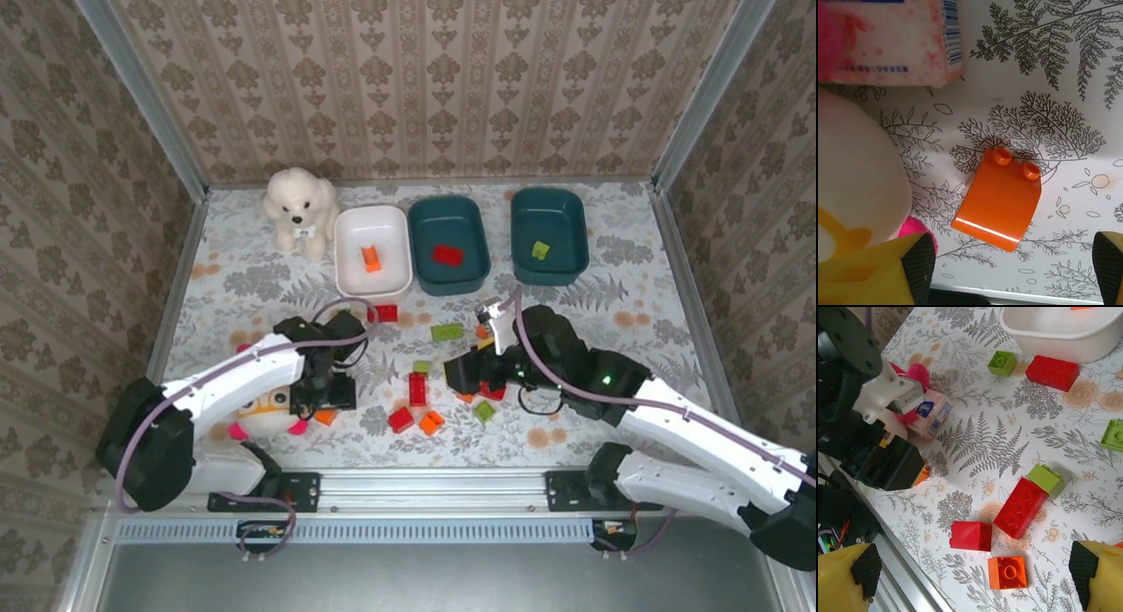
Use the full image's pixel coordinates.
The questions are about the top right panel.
Relative to the jaws and in their own frame, the round pink-and-white plush doll at <847, 184> is 5.5 centimeters to the left, 2.7 centimeters up and 0.1 centimeters back.
Relative to the jaws and in their own frame, the orange sloped plastic brick at <998, 207> is 0.6 centimeters to the left, 0.3 centimeters up and 1.9 centimeters forward.
Relative to the jaws and in their own frame, the small pink card at <891, 45> is 3.9 centimeters to the left, 6.9 centimeters up and 1.7 centimeters forward.
